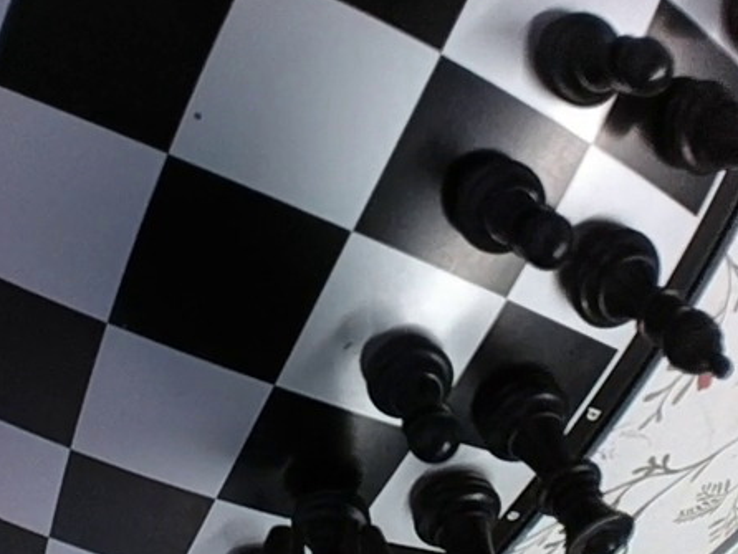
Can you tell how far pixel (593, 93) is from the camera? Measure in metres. roughly 0.081 m
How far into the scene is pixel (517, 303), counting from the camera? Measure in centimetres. roughly 10.1 cm
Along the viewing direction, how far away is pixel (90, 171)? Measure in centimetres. roughly 7.9 cm
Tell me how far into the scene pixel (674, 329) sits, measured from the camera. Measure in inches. roughly 3.0 in
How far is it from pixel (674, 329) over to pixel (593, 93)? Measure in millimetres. roughly 38 mm
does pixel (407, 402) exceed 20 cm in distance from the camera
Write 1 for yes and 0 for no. 0
